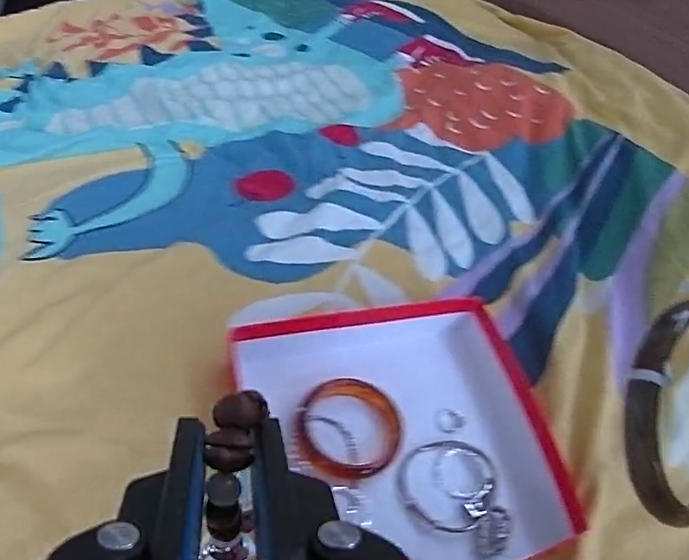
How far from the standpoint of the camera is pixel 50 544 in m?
0.260

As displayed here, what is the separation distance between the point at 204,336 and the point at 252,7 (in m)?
0.816

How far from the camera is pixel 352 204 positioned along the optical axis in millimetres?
525

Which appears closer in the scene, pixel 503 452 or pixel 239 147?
pixel 503 452

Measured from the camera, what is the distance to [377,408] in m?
0.379

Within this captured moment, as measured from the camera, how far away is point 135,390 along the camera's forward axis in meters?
0.350

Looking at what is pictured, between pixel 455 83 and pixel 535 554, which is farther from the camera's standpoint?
pixel 455 83

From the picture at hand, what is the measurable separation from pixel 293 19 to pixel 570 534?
924mm

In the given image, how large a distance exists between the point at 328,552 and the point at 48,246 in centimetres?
45.0

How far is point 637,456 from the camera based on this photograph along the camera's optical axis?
0.373 m

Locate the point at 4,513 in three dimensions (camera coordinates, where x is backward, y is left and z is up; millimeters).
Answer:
(-265, 211, -153)

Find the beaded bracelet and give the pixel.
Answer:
(223,492)

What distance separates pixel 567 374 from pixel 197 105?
0.536 meters

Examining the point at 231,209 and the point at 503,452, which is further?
the point at 231,209

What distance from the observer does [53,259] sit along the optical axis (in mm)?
420

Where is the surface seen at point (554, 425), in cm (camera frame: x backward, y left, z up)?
(-38.0, -16.7, -10.9)

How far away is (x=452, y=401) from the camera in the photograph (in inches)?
15.55

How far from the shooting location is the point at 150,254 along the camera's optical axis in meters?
0.441

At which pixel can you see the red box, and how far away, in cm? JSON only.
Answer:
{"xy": [492, 421], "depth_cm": 38.6}
